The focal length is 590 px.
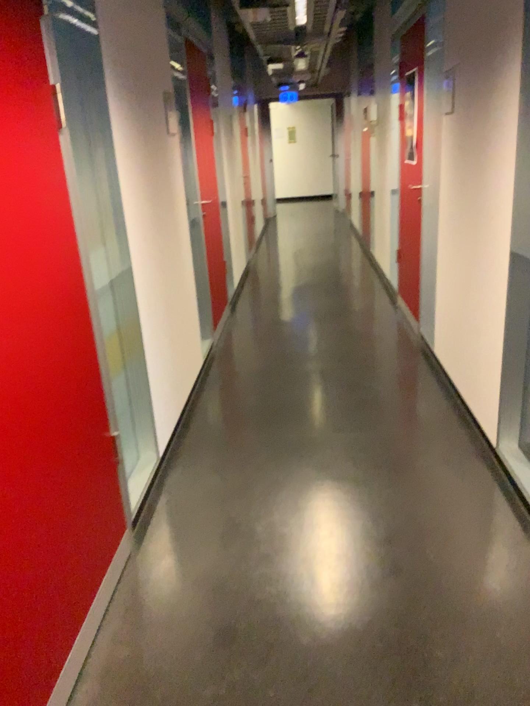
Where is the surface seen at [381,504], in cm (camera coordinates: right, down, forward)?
(47, 65, 240)

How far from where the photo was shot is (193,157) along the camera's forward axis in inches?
155

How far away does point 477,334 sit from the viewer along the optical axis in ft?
8.66

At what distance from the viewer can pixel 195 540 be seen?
2260 mm

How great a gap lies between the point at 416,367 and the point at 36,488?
2754 millimetres

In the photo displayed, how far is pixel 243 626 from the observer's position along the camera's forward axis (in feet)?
6.03

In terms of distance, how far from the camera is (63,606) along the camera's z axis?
64.4 inches

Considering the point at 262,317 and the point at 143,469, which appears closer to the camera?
the point at 143,469

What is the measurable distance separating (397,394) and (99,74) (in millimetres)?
2227

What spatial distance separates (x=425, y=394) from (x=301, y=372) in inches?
31.9

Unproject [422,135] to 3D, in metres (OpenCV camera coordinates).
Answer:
(0.92, -1.22, 3.42)

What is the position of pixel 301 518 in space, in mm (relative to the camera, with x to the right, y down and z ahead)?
(147, 686, 2338)

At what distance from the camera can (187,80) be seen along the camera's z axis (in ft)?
12.5

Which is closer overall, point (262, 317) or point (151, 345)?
point (151, 345)

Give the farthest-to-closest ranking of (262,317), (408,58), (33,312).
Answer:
1. (262,317)
2. (408,58)
3. (33,312)

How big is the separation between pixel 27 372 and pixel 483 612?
5.01 feet

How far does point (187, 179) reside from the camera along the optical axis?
152 inches

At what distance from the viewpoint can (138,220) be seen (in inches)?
101

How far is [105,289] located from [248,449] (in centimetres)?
114

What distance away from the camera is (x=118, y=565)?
2121 mm

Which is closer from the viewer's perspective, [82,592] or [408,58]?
[82,592]

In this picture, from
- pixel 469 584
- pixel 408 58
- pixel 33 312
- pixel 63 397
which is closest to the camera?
pixel 33 312

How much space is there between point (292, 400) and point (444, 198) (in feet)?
4.70
